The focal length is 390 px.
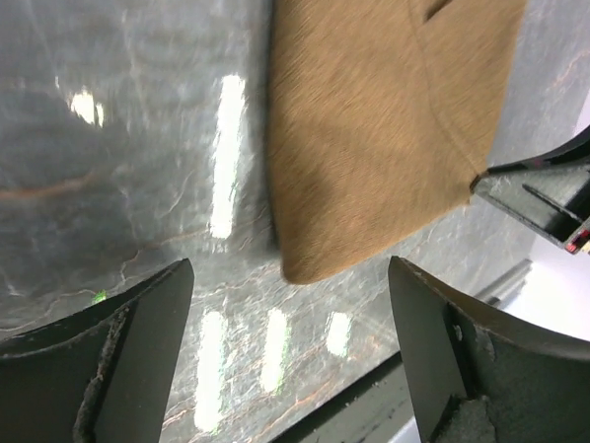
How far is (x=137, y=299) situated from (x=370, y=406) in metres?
0.32

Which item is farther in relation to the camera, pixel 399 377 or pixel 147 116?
pixel 399 377

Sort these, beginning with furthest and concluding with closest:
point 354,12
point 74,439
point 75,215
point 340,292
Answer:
point 340,292 → point 354,12 → point 75,215 → point 74,439

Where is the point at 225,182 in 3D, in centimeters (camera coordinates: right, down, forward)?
(-2.9, -1.6, 15.9)

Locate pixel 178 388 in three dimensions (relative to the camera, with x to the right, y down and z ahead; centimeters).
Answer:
(-5.4, 7.7, 17.8)

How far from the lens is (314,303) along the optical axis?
0.778 ft

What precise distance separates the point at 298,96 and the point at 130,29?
6.6cm

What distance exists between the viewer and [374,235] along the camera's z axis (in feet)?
0.66

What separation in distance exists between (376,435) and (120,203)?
379 mm

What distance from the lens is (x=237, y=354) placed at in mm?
201

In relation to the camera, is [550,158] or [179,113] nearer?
[179,113]

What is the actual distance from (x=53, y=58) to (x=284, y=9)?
0.265 ft

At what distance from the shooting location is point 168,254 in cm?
15.0

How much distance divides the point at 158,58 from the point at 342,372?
0.26m

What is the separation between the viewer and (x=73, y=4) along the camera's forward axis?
0.10 metres

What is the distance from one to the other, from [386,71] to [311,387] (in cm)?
21.0

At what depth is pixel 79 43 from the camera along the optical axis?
0.349 feet

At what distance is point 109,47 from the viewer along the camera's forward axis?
0.368ft

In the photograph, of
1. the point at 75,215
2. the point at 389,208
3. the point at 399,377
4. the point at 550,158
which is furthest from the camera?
the point at 399,377

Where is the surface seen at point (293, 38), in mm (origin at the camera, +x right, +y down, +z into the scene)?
(-1, -69, 146)

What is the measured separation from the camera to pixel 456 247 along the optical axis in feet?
1.29

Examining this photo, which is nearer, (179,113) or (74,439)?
(74,439)

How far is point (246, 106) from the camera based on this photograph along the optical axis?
154mm
